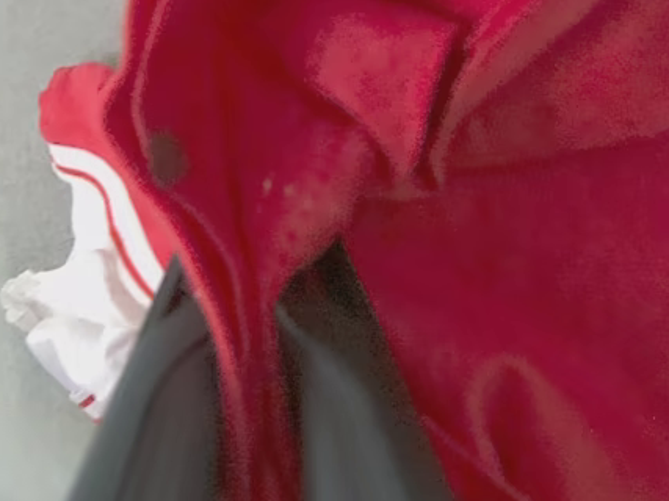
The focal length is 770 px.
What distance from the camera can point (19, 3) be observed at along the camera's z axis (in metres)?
0.51

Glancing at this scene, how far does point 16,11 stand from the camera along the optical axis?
513 mm

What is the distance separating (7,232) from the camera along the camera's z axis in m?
0.53

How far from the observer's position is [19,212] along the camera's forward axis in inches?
19.79

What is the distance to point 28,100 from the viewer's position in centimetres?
48.2
